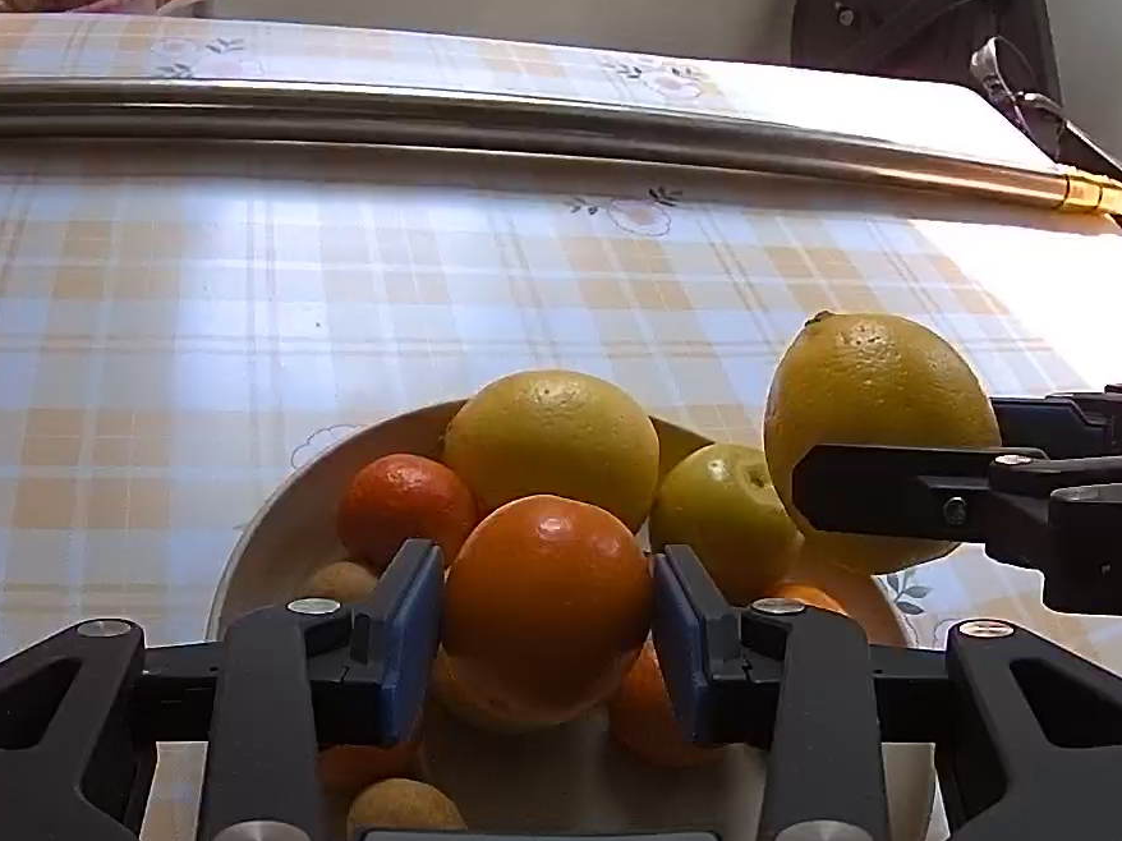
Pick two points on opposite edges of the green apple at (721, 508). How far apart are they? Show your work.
Actual size ≈ 4.5 cm
Endpoints: (668, 471), (794, 560)
Size in pixels = sqrt((794 - 668)^2 + (560 - 471)^2) = 154 px
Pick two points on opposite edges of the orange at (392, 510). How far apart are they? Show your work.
Actual size ≈ 3.7 cm
Endpoints: (336, 516), (473, 503)
Size in pixels = sqrt((473 - 336)^2 + (516 - 503)^2) = 138 px
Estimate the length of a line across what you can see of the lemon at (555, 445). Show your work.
Actual size ≈ 6.1 cm
Endpoints: (445, 433), (659, 457)
Size in pixels = sqrt((659 - 445)^2 + (457 - 433)^2) = 215 px
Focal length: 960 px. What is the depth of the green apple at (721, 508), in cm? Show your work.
Distance from the camera = focal length * actual size / size in pixels = 960 * 4.5 / 154 = 28.1 cm
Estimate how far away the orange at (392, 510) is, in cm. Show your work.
Distance from the camera = focal length * actual size / size in pixels = 960 * 3.7 / 138 = 25.7 cm
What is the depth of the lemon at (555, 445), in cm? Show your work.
Distance from the camera = focal length * actual size / size in pixels = 960 * 6.1 / 215 = 27.2 cm
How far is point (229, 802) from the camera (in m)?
0.065
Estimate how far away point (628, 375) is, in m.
0.365
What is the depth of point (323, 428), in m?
0.310
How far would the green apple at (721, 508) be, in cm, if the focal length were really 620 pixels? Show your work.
Distance from the camera = focal length * actual size / size in pixels = 620 * 4.5 / 154 = 18.1 cm
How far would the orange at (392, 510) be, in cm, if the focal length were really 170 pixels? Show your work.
Distance from the camera = focal length * actual size / size in pixels = 170 * 3.7 / 138 = 4.6 cm
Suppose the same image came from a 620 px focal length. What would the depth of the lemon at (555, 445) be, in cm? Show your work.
Distance from the camera = focal length * actual size / size in pixels = 620 * 6.1 / 215 = 17.6 cm
